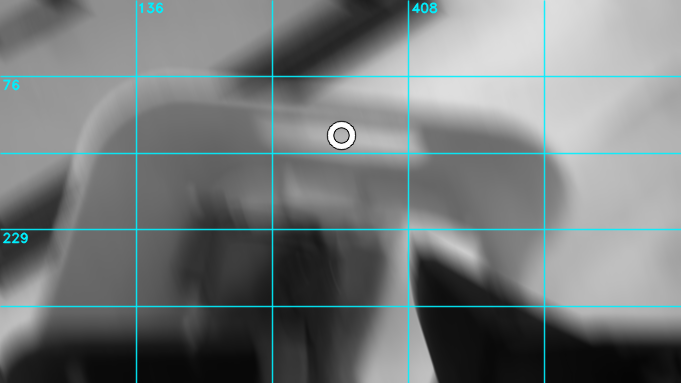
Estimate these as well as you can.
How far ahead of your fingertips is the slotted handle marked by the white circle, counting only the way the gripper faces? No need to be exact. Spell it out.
eight centimetres
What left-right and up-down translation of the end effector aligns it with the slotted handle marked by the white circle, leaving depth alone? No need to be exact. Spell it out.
left by one centimetre and up by two centimetres
